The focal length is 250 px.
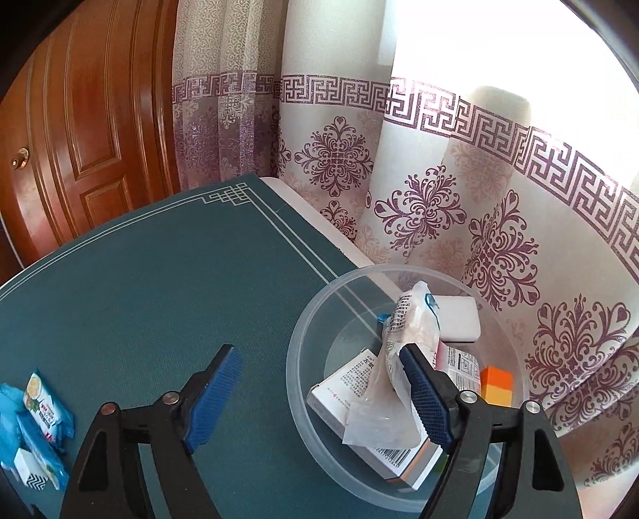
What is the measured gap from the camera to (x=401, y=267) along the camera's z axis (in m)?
0.245

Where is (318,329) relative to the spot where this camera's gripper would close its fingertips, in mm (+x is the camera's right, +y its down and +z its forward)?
(-2, 4, 64)

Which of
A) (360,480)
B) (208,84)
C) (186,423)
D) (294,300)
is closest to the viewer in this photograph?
(186,423)

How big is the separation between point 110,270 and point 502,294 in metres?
0.463

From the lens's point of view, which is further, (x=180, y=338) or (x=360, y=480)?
(x=180, y=338)

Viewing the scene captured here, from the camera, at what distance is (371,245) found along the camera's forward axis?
293mm

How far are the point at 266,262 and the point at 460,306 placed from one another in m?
0.215

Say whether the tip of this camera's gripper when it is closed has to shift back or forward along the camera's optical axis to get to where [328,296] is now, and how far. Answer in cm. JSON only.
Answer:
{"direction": "forward", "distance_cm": 7.8}

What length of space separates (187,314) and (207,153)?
0.345 m

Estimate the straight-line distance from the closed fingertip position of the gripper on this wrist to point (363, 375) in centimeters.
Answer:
5.7

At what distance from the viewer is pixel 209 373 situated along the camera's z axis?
0.085m

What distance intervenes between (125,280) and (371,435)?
300 millimetres

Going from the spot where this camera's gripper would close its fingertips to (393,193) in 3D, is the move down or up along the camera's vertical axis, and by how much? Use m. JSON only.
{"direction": "up", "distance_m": 0.126}

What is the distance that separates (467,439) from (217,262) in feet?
0.911

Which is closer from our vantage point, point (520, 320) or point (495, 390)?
point (495, 390)

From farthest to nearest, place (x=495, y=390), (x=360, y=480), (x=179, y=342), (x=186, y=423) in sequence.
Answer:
(x=179, y=342), (x=495, y=390), (x=360, y=480), (x=186, y=423)

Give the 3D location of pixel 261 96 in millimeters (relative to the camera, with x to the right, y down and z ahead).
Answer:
(-125, -384, 394)

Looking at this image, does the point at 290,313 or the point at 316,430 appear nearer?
the point at 316,430

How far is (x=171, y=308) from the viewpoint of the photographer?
214 mm

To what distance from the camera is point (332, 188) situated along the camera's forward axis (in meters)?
0.423

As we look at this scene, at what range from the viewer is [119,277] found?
0.227 meters

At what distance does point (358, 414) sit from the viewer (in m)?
0.141

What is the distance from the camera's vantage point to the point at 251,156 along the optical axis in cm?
40.9

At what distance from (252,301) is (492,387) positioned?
0.779ft

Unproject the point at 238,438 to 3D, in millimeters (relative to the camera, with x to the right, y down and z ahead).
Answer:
(-61, 116, 147)

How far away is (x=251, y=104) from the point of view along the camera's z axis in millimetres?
342

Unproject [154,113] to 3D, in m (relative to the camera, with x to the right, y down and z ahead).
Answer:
(-0.548, -0.549, 0.523)
